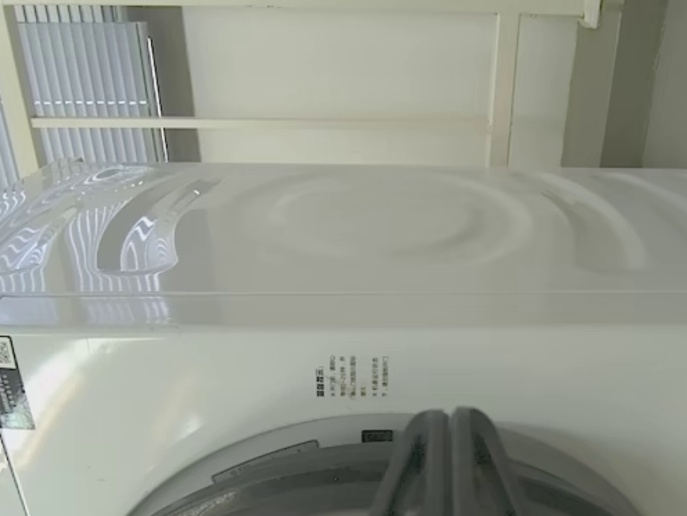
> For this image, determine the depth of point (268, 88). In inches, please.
43.2
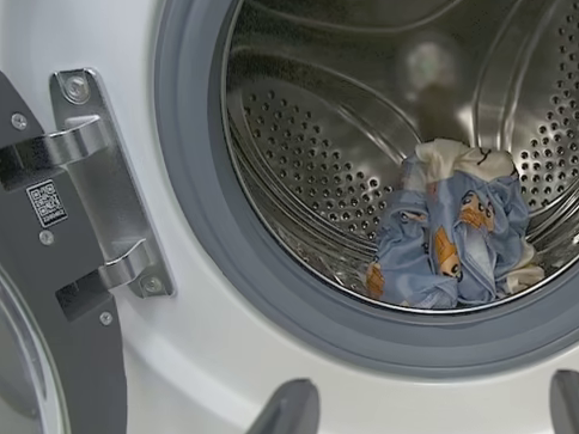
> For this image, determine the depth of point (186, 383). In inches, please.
15.5
